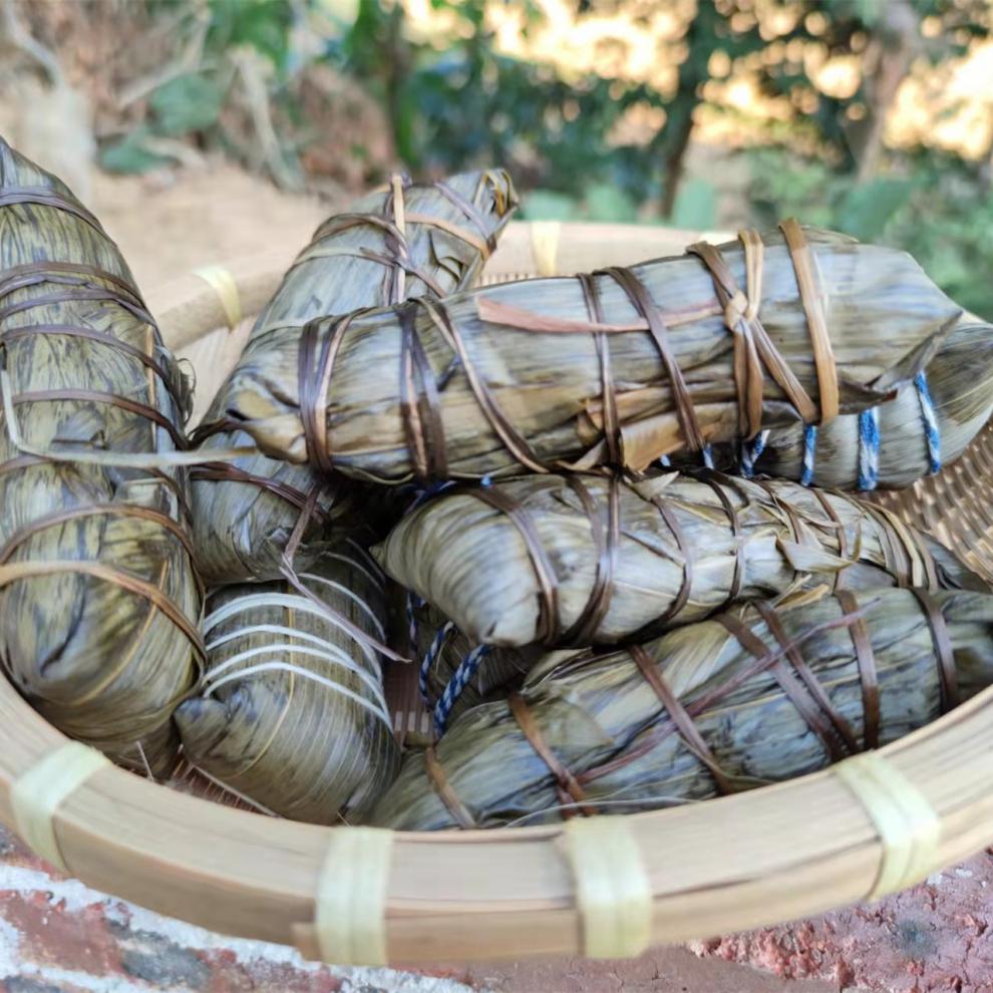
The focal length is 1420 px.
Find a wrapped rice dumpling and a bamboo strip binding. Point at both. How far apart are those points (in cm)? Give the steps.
Wrapped rice dumpling: pixel (597, 362), depth ≈ 31.1 cm
Bamboo strip binding: pixel (894, 821), depth ≈ 26.3 cm
Gap in the image plane ≈ 10.4 cm
Depth gap = 31.1 − 26.3 = 4.8 cm
Straight-line distance = √(gap in the image plane² + depth gap²) = √(10.4² + 4.8²) = 11.5 cm
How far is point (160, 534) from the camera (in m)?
0.321
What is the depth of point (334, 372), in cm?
31.5
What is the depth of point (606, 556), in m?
0.313
